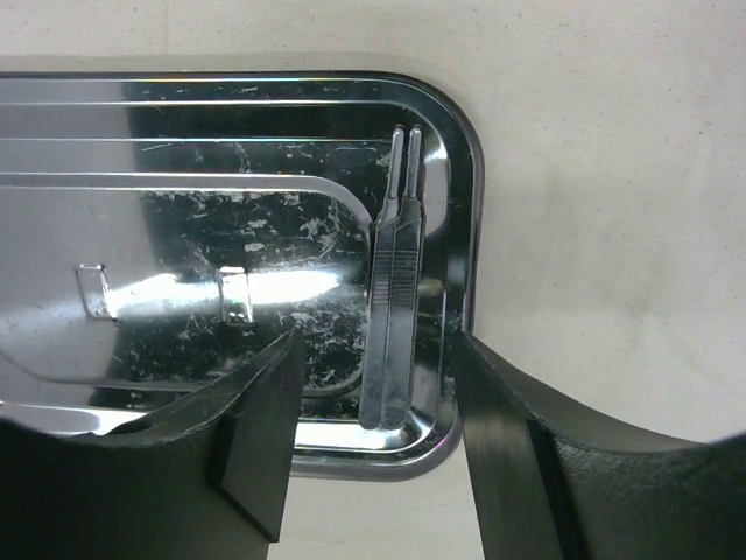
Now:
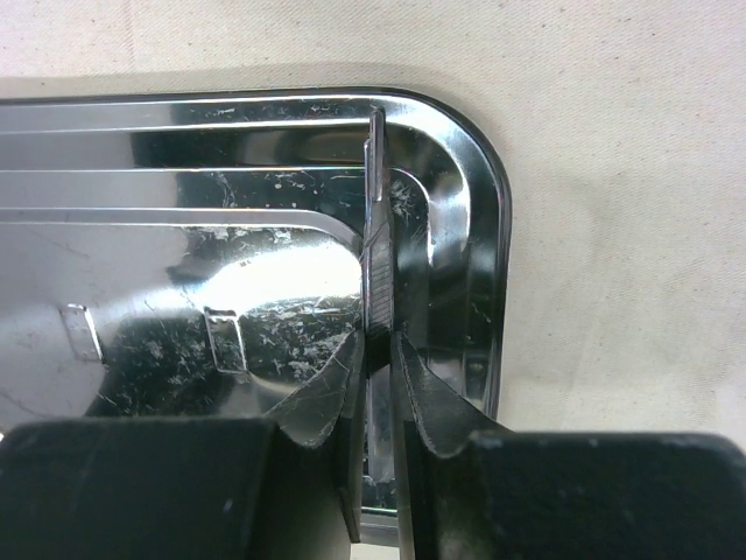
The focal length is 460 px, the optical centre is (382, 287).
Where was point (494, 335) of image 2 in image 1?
[469, 283]
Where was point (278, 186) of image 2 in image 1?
[289, 155]
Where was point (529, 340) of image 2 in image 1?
[498, 283]
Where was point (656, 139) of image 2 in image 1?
[590, 116]
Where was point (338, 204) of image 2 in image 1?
[340, 172]
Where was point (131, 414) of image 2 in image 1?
[137, 371]
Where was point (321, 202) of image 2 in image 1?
[326, 169]
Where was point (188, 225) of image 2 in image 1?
[207, 190]
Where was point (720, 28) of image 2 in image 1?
[631, 35]
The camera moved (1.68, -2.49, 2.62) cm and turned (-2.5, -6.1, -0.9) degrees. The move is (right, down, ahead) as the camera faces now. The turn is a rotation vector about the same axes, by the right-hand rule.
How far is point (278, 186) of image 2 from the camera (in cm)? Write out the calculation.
Match in image 1: (289, 155)
Lens distortion: small
With the camera's turn undone = (289, 155) rotated by (2.5, 6.1, 0.9) degrees = (340, 134)
Parallax in x = 340 - 278 = 62 px
Pixels from centre = 340 - 382 = -42 px
Depth = (focal length · move right - pixels from centre · move ahead) / parallax = (460 · 1.68 - (-42) · 2.62) / 62 = (772.8 - (-110.04)) / 62 = 882.84 / 62 = 14.2 cm
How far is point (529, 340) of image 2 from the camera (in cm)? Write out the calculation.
Match in image 1: (498, 283)
Lens distortion: small
With the camera's turn undone = (498, 283) rotated by (2.5, 6.1, 0.9) degrees = (552, 265)
Parallax in y = 265 - 340 = -75 px
Pixels from centre = 265 - 287 = -22 px
Depth = (focal length · move down - pixels from centre · move ahead) / parallax = (460 · (-2.49) - (-22) · 2.62) / (-75) = (-1145.4 - (-57.64)) / (-75) = -1087.76 / (-75) = 14.5 cm
